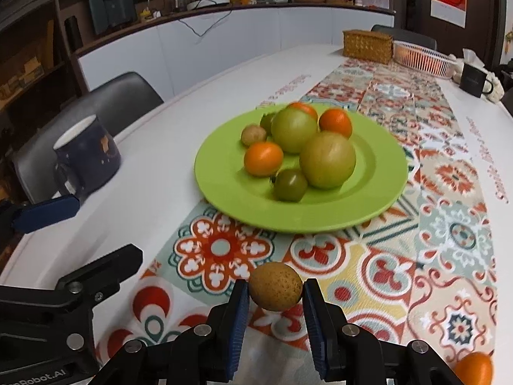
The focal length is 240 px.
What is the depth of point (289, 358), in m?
0.127
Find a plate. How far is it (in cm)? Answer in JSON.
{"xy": [377, 182], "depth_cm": 19.5}
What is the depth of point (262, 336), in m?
0.137
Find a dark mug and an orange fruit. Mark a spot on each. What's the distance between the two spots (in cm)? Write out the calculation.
Dark mug: at (86, 151), depth: about 21.2 cm
Orange fruit: at (264, 156), depth: about 20.6 cm
Difference across the image: about 22.7 cm
Depth difference = 21.2 - 20.6 = 0.6 cm
Distance = sqrt(difference across the image^2 + depth difference^2) = sqrt(22.7^2 + 0.6^2) = 22.7 cm
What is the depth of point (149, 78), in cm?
77.1
